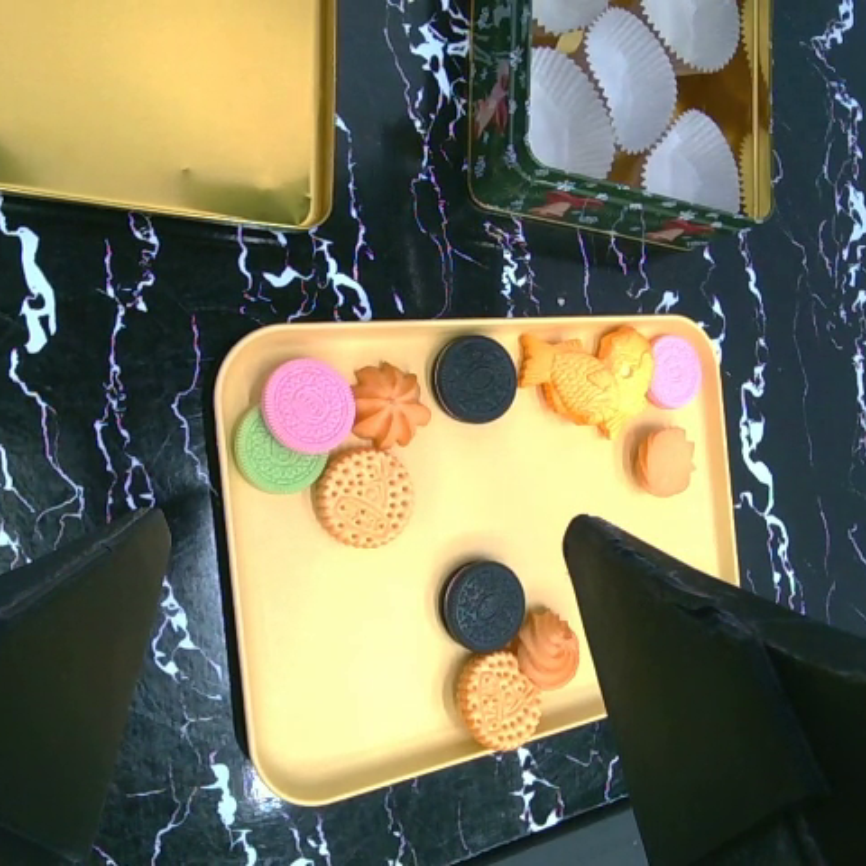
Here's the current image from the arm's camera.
How far is the yellow tray at x=350, y=663 beyond where the jaws currently end, along the gripper axis?
A) 1.3 in
B) 2.2 in
C) 0.7 in
Answer: B
Give the horizontal offset in the image from the fingertips to the yellow tray at x=350, y=663. Answer in inches.
Answer: Left by 0.4 in.
